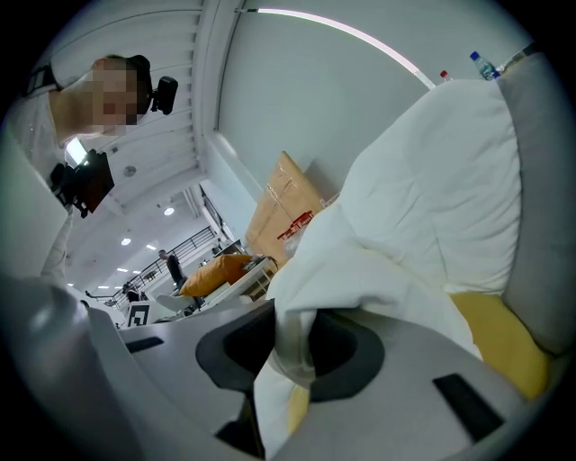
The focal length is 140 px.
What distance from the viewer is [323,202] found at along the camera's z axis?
0.960 meters

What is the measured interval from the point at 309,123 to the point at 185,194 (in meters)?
7.164

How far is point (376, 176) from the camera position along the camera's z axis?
0.910 ft

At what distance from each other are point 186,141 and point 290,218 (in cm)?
265.7

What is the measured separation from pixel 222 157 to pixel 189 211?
6.186 meters

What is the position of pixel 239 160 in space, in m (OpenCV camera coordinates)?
(-0.779, -1.113, 1.882)

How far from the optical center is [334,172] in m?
1.019

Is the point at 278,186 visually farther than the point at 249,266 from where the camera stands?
Yes

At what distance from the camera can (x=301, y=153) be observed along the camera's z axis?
1.125 m

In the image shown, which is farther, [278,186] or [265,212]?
[265,212]

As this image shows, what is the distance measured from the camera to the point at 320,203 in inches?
37.36

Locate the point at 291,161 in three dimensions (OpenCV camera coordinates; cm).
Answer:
(0.7, -54.5, 96.9)

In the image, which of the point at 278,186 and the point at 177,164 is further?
the point at 177,164

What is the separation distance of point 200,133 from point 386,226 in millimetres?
3017

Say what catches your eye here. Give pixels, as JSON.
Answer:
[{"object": "cloth", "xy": [360, 270]}]

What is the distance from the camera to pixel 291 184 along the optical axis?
1074mm

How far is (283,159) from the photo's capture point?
3.247 ft

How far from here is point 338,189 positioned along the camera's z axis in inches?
42.24
